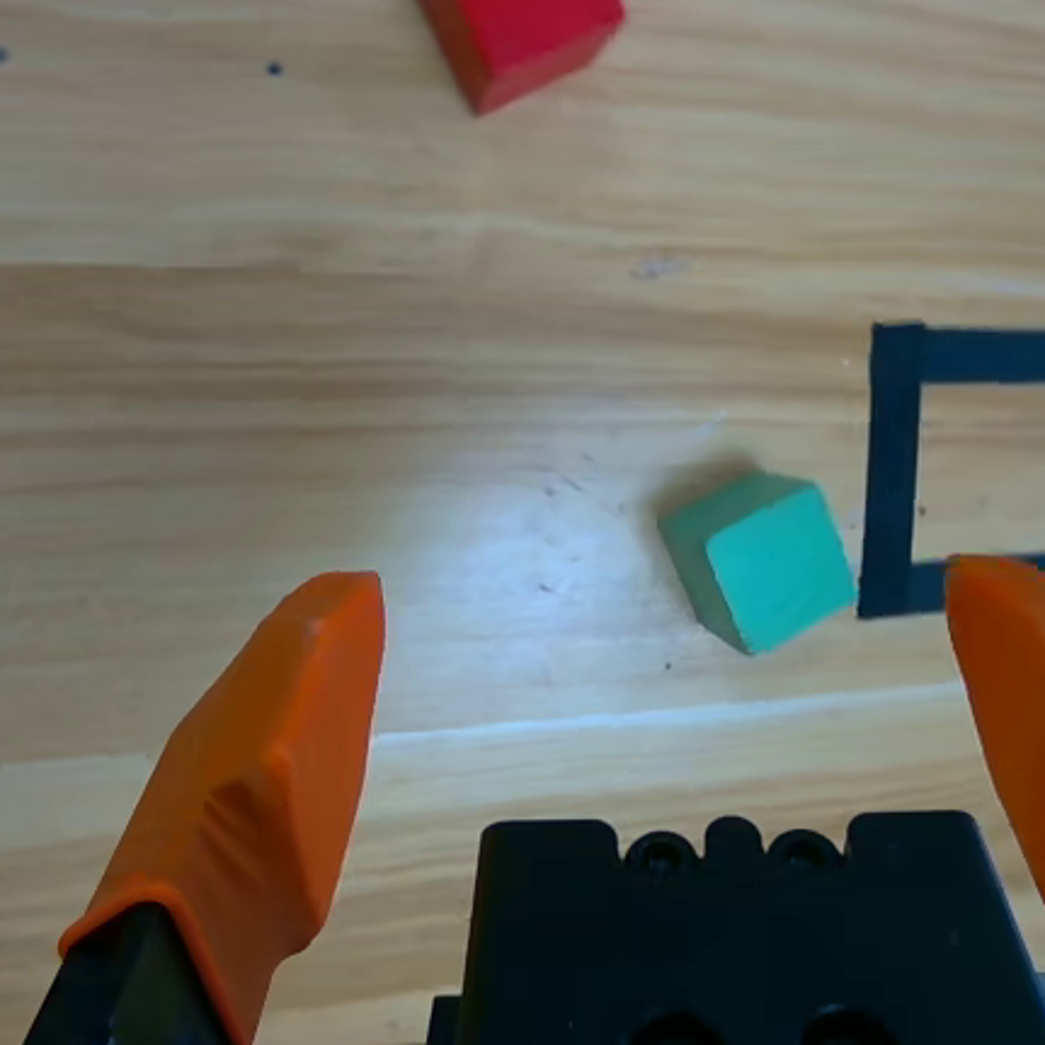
Operator: If this photo were flipped upside down, would the green cube @ [757, 561] appear above the red cube @ [517, 20]?
Robot: Yes
Operator: If the green cube @ [757, 561] tows the red cube @ [517, 20] behind it, which way is the pair heading in the image, right or left?
Robot: Right
Operator: In top-left-origin pixel coordinates, would checking whether the y of the red cube @ [517, 20] is below the y of the green cube @ [757, 561] numerically return true?
Robot: Yes
Operator: To tow the green cube @ [757, 561] further from the centre of the photo, which side of it should the rope be tied to, left or right?
Robot: Right
